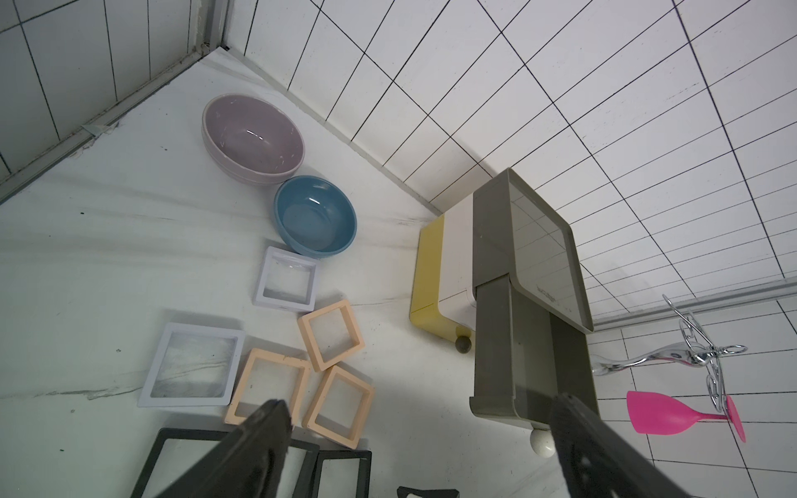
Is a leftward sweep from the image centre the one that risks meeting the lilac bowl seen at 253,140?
yes
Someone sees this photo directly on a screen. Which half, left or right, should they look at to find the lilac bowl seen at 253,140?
left
